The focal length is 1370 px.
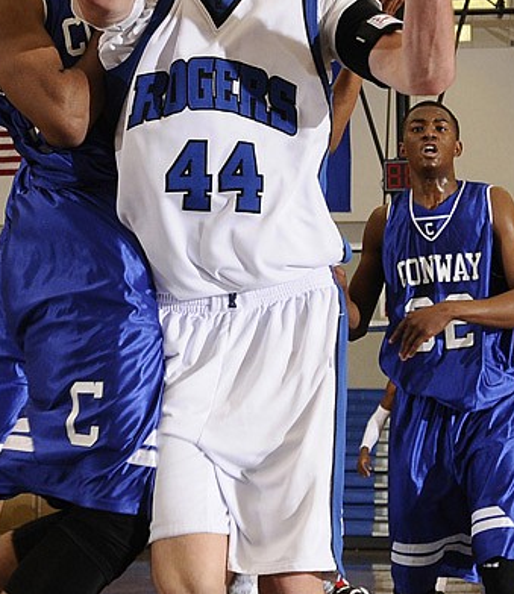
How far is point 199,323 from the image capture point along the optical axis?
3.10 m

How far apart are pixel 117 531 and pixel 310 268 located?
72cm

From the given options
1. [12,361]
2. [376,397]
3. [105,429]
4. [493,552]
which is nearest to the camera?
[105,429]

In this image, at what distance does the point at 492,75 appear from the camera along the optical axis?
717 inches

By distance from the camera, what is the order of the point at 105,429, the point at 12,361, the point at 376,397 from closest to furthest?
the point at 105,429, the point at 12,361, the point at 376,397

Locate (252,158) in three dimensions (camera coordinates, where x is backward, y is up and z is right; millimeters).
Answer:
(-3021, 306, -10)

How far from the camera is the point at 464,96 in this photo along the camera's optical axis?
59.9 ft

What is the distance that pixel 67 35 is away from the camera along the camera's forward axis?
10.9ft

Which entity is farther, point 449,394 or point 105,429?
point 449,394

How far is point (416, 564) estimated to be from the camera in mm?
5632

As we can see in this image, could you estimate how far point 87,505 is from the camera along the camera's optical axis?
2939 mm

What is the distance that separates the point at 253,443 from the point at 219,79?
31.9 inches

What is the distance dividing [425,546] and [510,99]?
13239 millimetres

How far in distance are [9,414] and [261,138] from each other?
1096mm

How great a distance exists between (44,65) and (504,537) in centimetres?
287

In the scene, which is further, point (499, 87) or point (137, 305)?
point (499, 87)

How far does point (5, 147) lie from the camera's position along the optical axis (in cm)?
1868

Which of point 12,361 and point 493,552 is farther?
point 493,552

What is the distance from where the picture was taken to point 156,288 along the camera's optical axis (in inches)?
125

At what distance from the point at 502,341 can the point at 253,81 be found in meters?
2.85

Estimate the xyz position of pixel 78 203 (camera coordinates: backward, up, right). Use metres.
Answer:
(-3.28, 0.22, -0.43)

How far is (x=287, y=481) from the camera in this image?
2.98 m

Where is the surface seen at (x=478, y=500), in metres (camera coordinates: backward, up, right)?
(-5.36, -0.79, 0.86)
